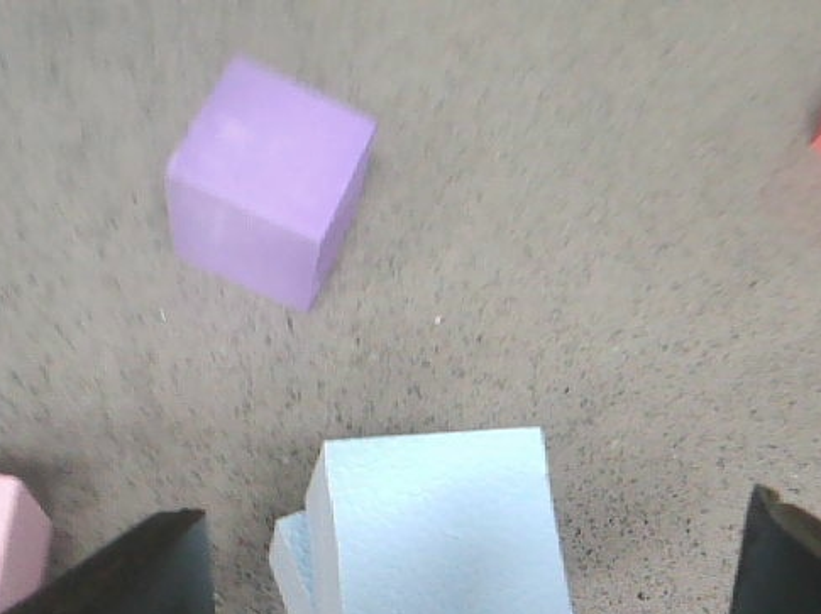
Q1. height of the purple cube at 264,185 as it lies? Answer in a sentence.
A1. It's 2.4 inches tall.

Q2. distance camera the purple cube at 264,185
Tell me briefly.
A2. Maybe 12.0 inches.

